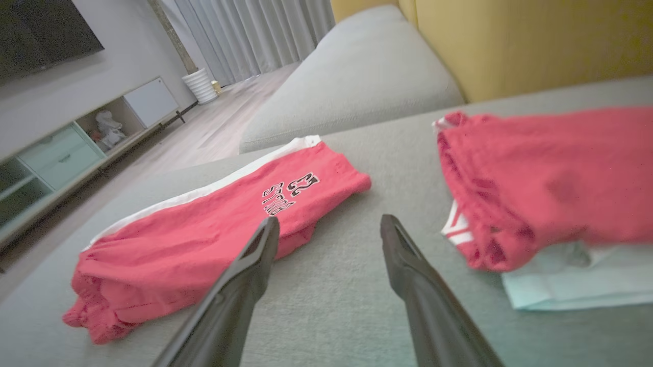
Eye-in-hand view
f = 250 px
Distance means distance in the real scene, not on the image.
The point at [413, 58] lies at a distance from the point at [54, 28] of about 2.88 metres.
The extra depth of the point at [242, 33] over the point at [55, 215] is 1.59 metres.
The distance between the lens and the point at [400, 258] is 0.08 metres.
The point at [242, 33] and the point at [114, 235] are 3.98 metres apart.
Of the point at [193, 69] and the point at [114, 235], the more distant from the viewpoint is the point at [193, 69].
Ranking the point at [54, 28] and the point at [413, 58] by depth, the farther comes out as the point at [54, 28].
